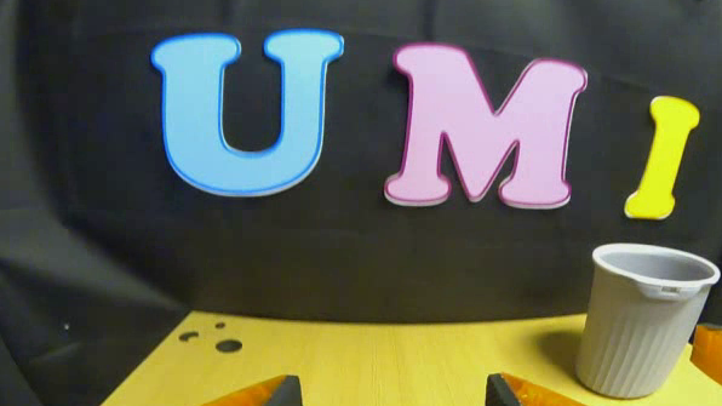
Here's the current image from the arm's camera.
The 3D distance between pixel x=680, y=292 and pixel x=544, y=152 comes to 40.5 centimeters.
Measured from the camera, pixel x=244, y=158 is 71.1 centimeters away.
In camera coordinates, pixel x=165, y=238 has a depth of 75.5 centimeters.
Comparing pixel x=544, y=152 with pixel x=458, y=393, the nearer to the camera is pixel x=458, y=393.
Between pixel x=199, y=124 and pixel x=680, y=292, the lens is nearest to pixel x=680, y=292.
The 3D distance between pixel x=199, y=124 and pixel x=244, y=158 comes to 12.1 centimeters.
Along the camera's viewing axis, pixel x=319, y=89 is 67.9 centimeters out.
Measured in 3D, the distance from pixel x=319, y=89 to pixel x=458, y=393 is 66.1 centimeters.
